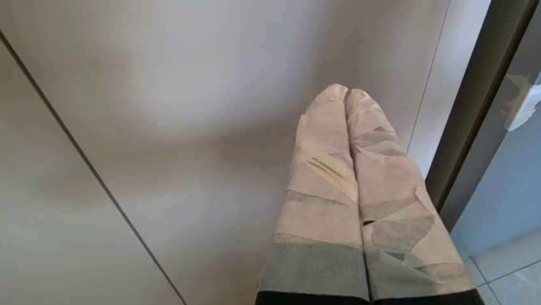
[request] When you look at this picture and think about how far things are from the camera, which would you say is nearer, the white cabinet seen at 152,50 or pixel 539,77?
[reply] The white cabinet seen at 152,50
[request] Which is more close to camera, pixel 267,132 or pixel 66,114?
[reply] Pixel 66,114
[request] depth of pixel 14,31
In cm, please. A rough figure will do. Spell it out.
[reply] Thirty-six centimetres
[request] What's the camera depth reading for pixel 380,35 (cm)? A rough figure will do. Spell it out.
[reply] Fifty centimetres
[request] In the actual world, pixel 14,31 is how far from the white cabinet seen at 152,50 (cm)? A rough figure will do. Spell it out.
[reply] Eleven centimetres
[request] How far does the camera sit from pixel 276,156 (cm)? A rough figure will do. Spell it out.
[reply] Sixty-two centimetres
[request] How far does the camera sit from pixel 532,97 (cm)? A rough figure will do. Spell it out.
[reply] Fifty-six centimetres
